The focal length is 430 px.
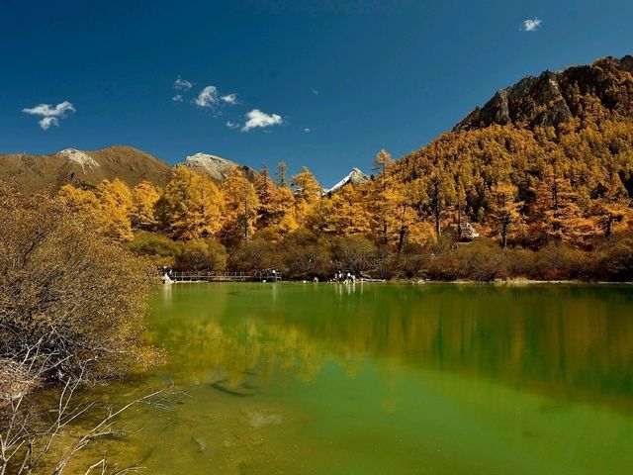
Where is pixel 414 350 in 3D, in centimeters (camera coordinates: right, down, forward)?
(336, 386, 1468)

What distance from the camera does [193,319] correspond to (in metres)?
21.0

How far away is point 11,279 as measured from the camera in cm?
823

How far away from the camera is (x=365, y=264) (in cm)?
4850

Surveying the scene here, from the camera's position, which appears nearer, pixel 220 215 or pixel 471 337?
pixel 471 337

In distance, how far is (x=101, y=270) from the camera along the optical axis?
34.2 feet

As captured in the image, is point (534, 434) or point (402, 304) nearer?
point (534, 434)

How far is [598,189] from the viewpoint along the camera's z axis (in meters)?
64.2

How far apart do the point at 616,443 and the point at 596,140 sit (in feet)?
281

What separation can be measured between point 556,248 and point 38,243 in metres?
47.2

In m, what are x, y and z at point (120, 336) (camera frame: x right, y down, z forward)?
(-4.63, 2.34, 10.15)

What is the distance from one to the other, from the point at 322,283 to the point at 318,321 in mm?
25931

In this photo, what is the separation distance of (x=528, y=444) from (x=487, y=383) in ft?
11.9

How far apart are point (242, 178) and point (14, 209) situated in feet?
166

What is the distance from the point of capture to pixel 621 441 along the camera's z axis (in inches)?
293

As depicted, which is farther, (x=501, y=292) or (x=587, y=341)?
(x=501, y=292)

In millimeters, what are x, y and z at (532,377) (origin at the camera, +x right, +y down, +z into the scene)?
(5666, 3669, 11281)

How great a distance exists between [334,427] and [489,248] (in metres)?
41.6

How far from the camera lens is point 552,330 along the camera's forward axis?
57.6ft

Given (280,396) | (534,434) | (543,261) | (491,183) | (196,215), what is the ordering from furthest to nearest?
(491,183) > (196,215) > (543,261) > (280,396) > (534,434)

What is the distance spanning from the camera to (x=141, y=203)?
189 ft

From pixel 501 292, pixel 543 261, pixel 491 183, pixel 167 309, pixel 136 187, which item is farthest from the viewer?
pixel 491 183

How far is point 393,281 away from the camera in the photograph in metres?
46.4
